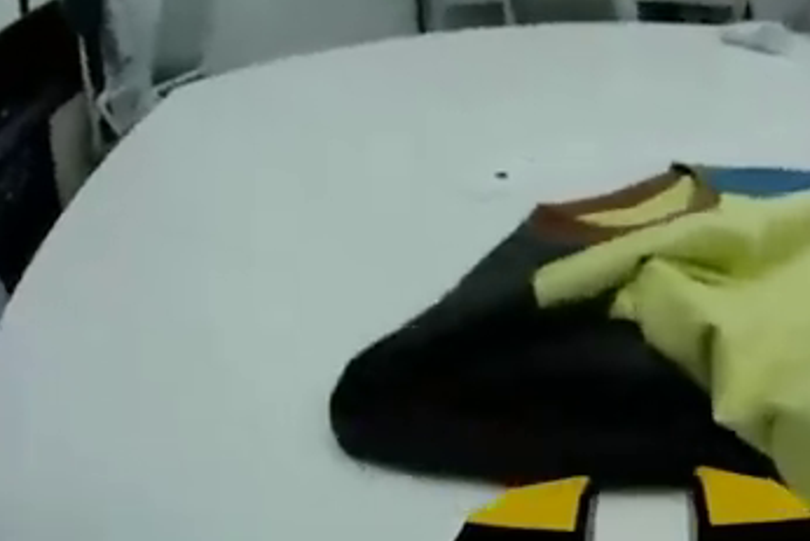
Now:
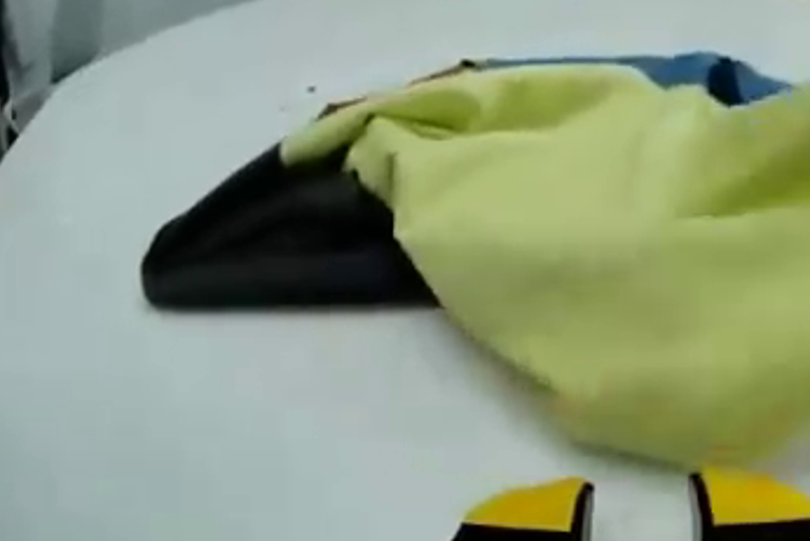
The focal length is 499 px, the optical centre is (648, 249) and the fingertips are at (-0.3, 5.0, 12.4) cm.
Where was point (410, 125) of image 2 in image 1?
[683, 267]
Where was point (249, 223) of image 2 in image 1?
[483, 369]
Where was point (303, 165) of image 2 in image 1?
[561, 306]
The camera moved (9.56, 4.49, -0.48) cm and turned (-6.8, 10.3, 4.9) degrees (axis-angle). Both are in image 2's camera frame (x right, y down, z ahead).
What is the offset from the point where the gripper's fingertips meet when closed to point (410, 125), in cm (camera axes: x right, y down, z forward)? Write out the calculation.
Match in image 1: (683, 267)
Lens distortion: too large to triangulate
Estimated depth ≈ 22.8 cm
Right of the camera ≈ -12.1 cm
Down from the camera ≈ -6.3 cm
Offset = (right, down, depth) - fingertips = (-12.1, -6.3, 22.8) - (-0.3, 5.0, 12.4) = (-11.8, -11.3, 10.4) cm
Between the fingers? no
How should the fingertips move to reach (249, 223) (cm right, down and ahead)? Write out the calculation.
Match in image 1: (483, 369)
Lens distortion: too large to triangulate
Estimated depth ≈ 17.0 cm
Right of the camera ≈ -17.9 cm
Down from the camera ≈ -1.1 cm
Offset = (right, down, depth) - fingertips = (-17.9, -1.1, 17.0) - (-0.3, 5.0, 12.4) = (-17.6, -6.1, 4.6) cm
Between the fingers? no
